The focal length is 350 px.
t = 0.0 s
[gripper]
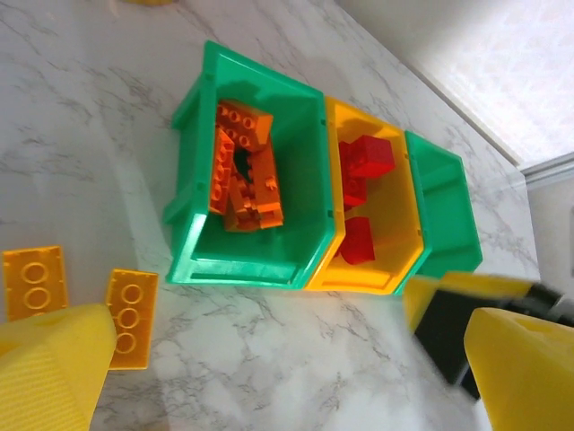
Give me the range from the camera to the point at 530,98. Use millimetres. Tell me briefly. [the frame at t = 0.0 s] Looks like 666 millimeters.
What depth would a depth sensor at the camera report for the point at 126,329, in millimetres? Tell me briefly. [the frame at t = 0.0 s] Close to 234 millimeters.
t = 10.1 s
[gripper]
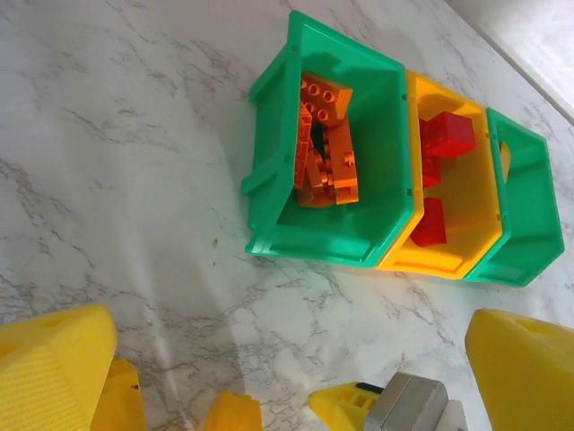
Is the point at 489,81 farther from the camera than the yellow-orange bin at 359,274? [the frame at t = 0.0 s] yes
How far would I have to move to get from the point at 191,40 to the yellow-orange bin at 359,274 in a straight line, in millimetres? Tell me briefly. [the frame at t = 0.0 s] About 290 millimeters apart.
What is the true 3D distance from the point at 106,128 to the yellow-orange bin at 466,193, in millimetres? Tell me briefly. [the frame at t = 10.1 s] Looks like 340 millimeters.
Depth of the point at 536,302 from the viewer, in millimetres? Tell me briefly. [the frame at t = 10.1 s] I'd estimate 483 millimeters.
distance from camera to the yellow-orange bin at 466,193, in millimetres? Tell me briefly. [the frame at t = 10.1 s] It's 363 millimeters away.
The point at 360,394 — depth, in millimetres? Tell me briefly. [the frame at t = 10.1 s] The camera is 238 millimeters from the point at 360,394.
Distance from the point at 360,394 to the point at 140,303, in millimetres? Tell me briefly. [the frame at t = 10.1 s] Close to 163 millimeters.
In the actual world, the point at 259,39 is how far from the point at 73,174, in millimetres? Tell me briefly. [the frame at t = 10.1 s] It's about 213 millimeters.
